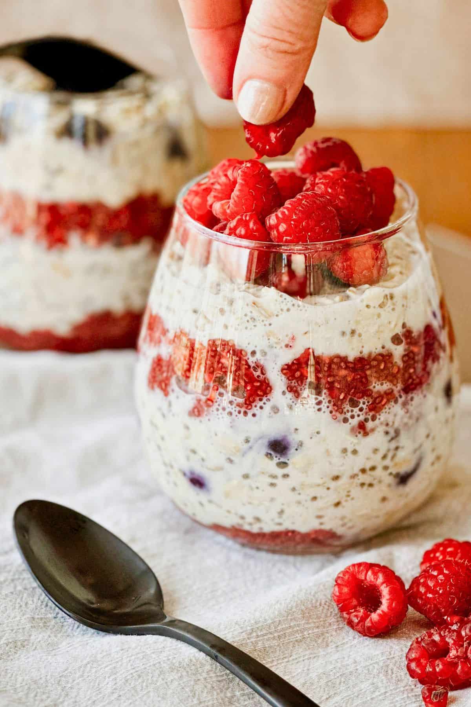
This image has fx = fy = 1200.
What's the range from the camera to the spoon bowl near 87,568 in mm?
309mm

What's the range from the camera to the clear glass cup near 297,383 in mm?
293mm

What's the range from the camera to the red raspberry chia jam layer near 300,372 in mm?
292mm

